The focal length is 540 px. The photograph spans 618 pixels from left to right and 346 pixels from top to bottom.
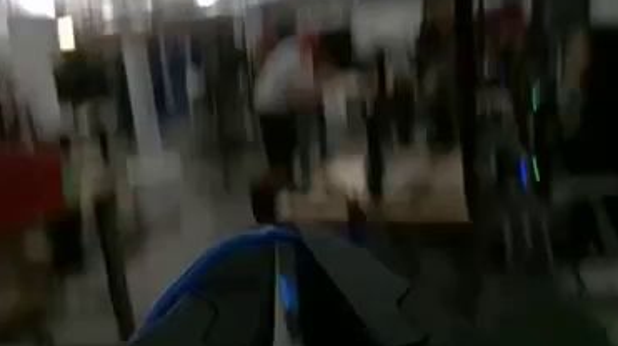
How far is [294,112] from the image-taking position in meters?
4.107

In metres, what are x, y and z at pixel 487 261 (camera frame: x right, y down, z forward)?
(0.769, 0.390, 2.509)

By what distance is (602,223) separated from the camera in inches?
95.03

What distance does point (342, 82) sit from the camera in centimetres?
409.8

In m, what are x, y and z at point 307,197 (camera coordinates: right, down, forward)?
(-0.017, 0.106, 2.427)

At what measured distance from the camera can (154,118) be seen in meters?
4.182

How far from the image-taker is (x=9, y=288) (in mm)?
2205

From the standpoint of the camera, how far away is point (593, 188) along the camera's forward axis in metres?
2.354

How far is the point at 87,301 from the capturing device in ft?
7.690

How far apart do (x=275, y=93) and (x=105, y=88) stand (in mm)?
1330

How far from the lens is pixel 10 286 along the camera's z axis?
220.6 cm

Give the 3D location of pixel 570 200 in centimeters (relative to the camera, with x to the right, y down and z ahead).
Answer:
(107.3, 11.2, 240.5)

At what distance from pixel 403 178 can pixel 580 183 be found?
0.701 m

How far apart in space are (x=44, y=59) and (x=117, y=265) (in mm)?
2341

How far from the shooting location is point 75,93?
3.952 m

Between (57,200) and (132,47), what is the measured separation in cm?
263.9

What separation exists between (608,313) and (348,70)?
2272mm
